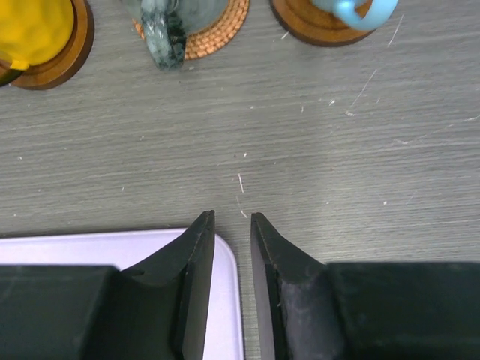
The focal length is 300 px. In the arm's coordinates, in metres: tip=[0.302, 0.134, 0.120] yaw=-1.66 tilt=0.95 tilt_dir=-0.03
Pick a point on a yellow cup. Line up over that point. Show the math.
Yellow cup: pixel (35, 26)
Spot straight below the gripper: (243, 212)
Offset right in the picture ≈ -0.155 m
Offset up in the picture ≈ 0.141 m
Picture right, in the arm's axes = (cos(yaw), sin(yaw)) = (cos(-1.66), sin(-1.66)) = (-0.089, -0.996)
Picture up, in the arm's axes = (-sin(yaw), cos(yaw)) = (0.996, -0.089)
Move = offset right × picture right + offset up × picture up = -0.155 × (-0.089, -0.996) + 0.141 × (0.996, -0.089) = (0.154, 0.142) m
Target = tip + move = (0.302, 0.134) + (0.154, 0.142) = (0.456, 0.276) m
Length of the move = √(0.154² + 0.142²) = 0.209 m
Lined up before moving (within 0.02 m)? 0.209 ≥ 0.02, so no
